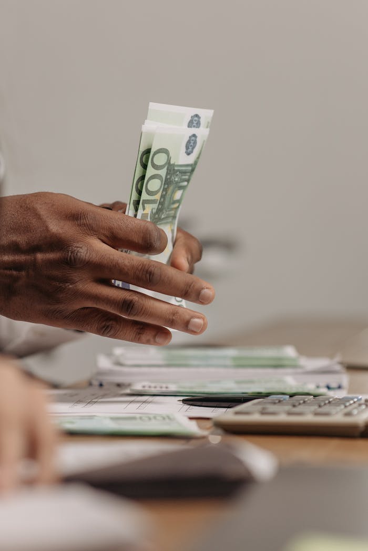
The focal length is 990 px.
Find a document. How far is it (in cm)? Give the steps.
Position in the image: (120, 404)
Edges: (52, 399), (224, 411)
Size in the image = √((224 − 52)² + (411 − 399)²) = 172 px
Actual size ≈ 16.8 cm
Distance = focal length × actual size / size in the image = 990 × 16.8 / 172 = 96.7 cm
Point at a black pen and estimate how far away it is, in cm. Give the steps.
Position in the image: (220, 401)
Edges: (182, 403), (266, 397)
Size in the image = √((266 − 182)² + (403 − 397)²) = 84 px
Actual size ≈ 8.1 cm
Distance = focal length × actual size / size in the image = 990 × 8.1 / 84 = 95.5 cm
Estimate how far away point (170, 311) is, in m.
1.039
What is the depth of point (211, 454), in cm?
66.2
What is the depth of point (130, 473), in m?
0.643
